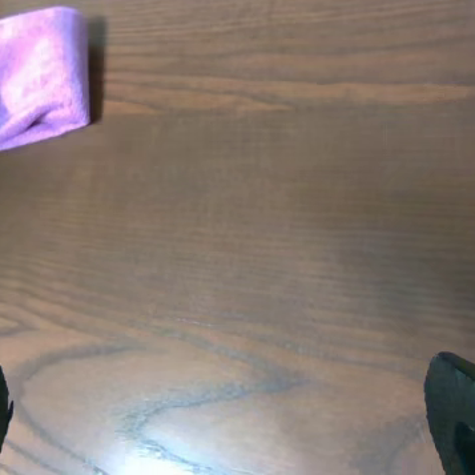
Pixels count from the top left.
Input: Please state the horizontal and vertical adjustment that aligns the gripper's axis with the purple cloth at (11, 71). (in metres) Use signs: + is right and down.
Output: [-0.166, -0.046]
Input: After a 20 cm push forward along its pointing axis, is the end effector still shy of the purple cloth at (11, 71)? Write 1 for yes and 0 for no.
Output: 1
